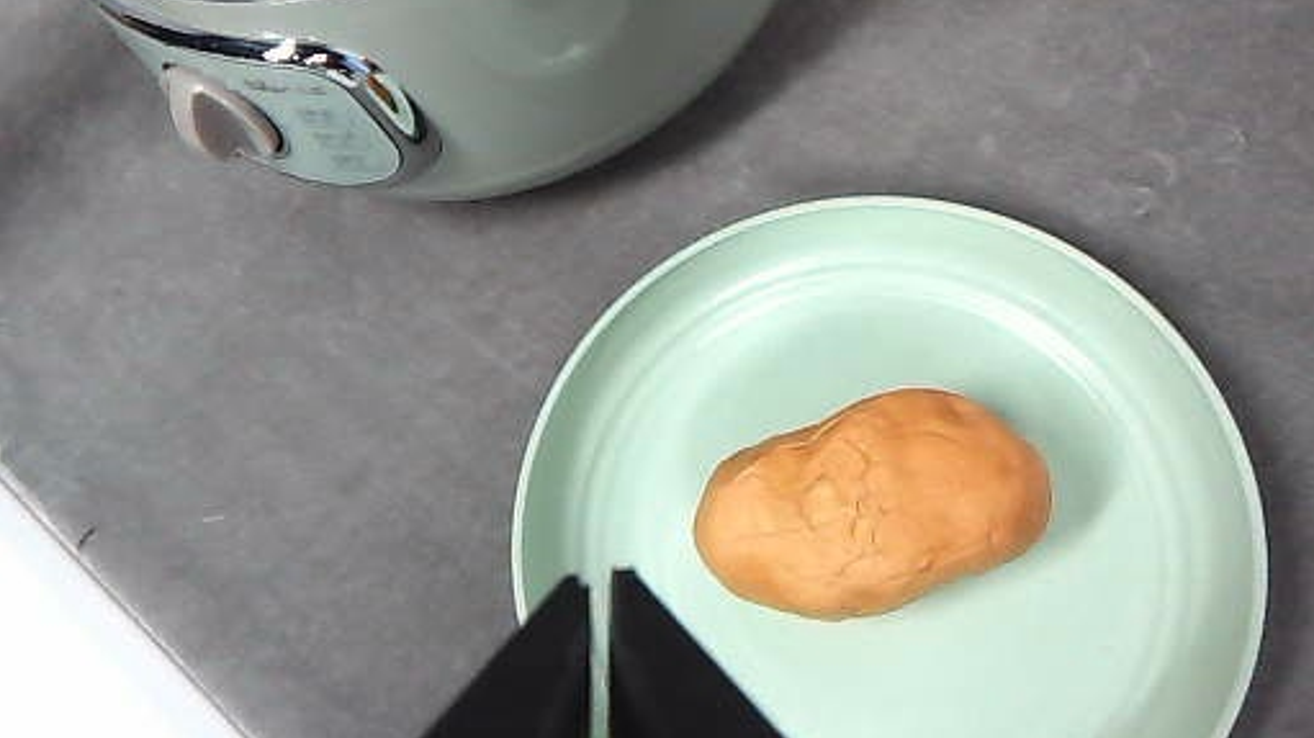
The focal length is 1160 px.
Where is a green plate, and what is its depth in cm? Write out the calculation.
Location: (1027, 716)
Edges: (608, 312), (1239, 709)
Span in the image = √((1239 - 608)² + (709 - 312)²) = 745 px
True span ≈ 19.6 cm
Depth = focal length · true span / span in the image = 1160 · 19.6 / 745 = 30.5 cm
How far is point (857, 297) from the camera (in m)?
0.361
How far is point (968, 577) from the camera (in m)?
0.326
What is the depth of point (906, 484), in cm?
29.2
